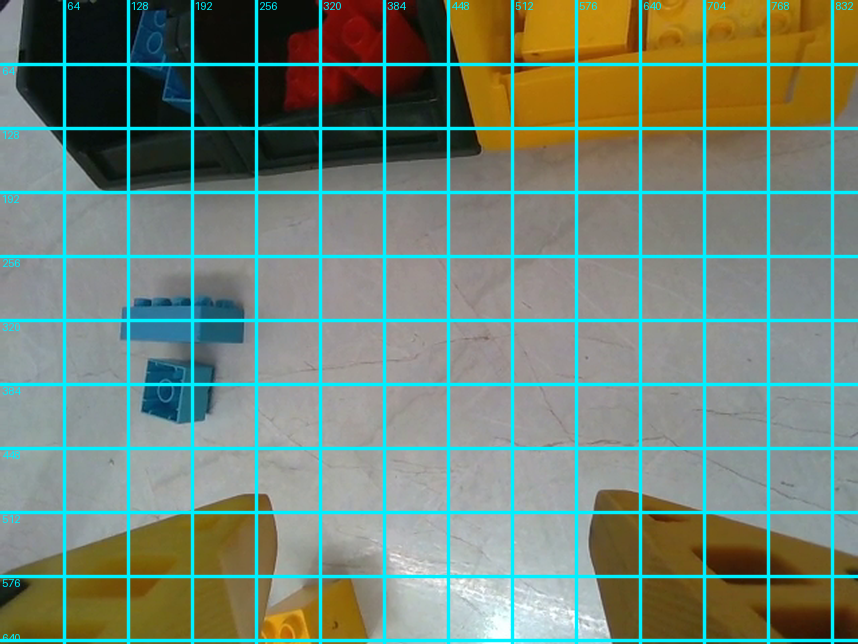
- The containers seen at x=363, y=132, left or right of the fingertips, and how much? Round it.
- left 1 inch
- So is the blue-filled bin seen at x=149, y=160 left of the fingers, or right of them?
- left
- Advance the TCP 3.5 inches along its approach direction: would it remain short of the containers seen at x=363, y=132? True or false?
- true
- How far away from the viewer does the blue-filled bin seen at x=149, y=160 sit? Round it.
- 12 inches
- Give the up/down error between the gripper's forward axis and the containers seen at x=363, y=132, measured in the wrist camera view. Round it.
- up 2 inches
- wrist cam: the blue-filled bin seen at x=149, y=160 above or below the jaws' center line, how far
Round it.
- up 1 inch
